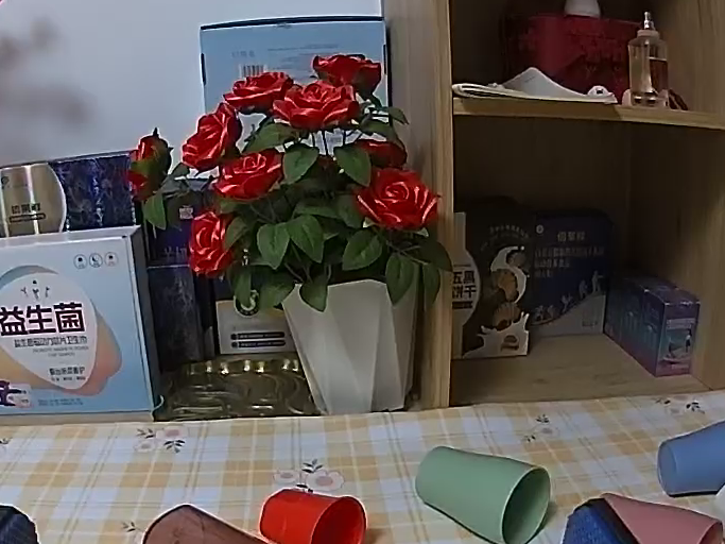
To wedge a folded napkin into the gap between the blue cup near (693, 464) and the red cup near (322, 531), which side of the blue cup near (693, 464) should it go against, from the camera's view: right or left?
left
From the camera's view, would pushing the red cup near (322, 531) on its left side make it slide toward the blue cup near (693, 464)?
yes
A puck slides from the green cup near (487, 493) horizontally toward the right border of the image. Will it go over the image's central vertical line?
no
